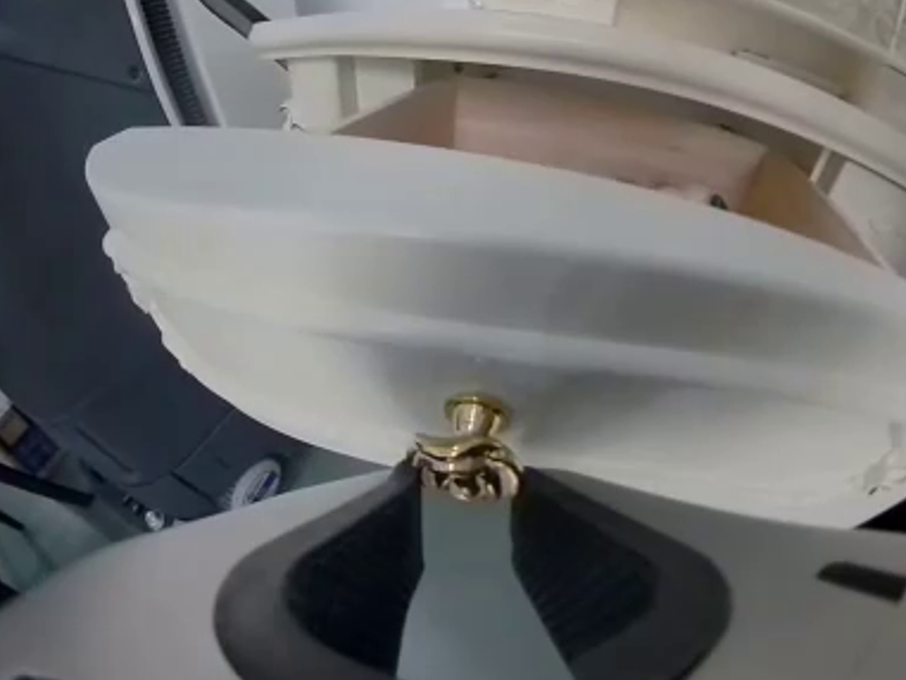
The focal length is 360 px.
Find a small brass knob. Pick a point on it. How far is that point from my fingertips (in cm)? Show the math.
Where the fingertips would meet: pixel (486, 462), depth: about 11.0 cm
Small brass knob: pixel (472, 455), depth: about 9.4 cm
Forward = object depth - fingertip depth = 9.4 - 11.0 = -1.6 cm
Right of the fingertips: about -0.5 cm
Down from the fingertips: about -1.0 cm
Straight-line distance = sqrt(forward^2 + right^2 + down^2) = sqrt((-1.6)^2 + (-0.5)^2 + (-1.0)^2) = 2.0 cm
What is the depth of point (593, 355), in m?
0.08
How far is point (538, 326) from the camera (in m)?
0.08
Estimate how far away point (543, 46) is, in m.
0.19
